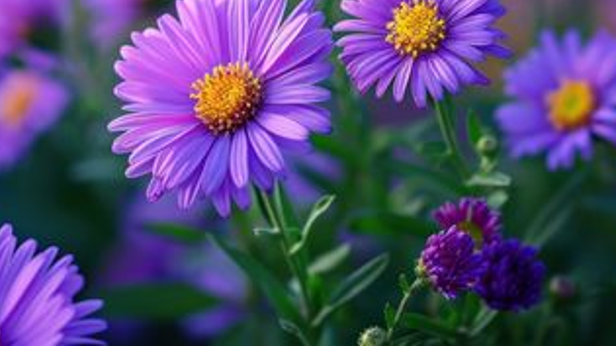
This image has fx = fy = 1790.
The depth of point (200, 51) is 0.30 meters.
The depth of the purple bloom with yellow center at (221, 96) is 0.29 meters.
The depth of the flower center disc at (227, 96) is 0.29 meters.
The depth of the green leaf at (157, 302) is 0.36 meters.
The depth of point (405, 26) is 0.29 meters.
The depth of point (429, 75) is 0.29 meters.
